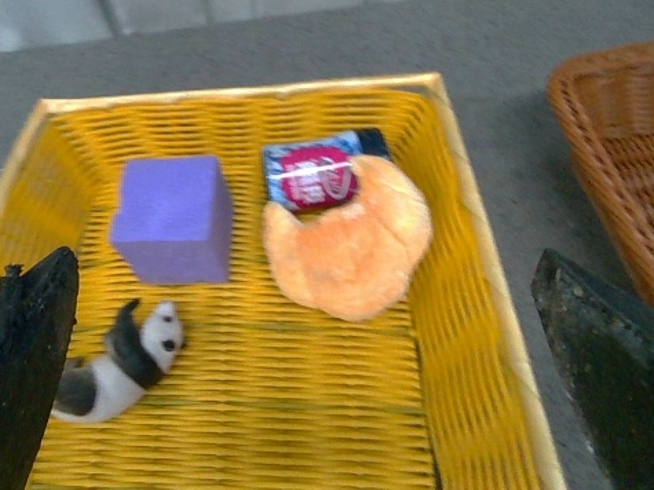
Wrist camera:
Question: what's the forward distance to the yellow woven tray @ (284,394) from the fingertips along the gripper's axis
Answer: 12.1 cm.

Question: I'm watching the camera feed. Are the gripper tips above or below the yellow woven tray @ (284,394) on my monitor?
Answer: Above.

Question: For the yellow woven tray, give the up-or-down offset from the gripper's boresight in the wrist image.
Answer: 19.3 cm down.

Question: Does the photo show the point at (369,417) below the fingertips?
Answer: Yes.

